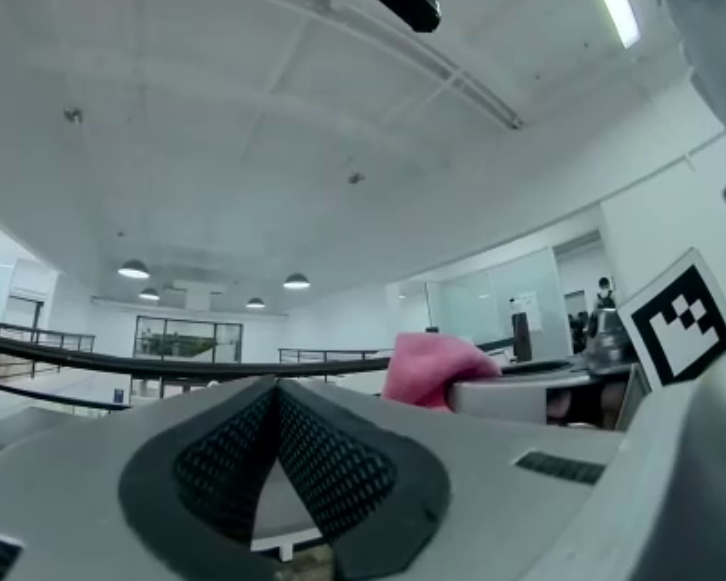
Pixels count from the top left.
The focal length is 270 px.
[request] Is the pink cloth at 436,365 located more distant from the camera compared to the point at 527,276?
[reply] No.
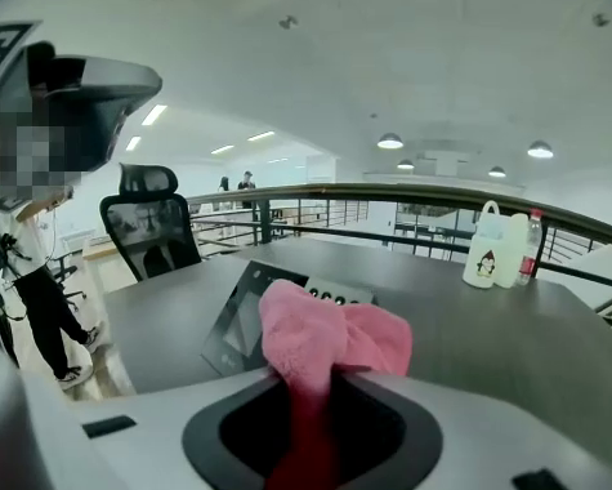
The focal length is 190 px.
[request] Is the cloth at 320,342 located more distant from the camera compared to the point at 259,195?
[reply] No.
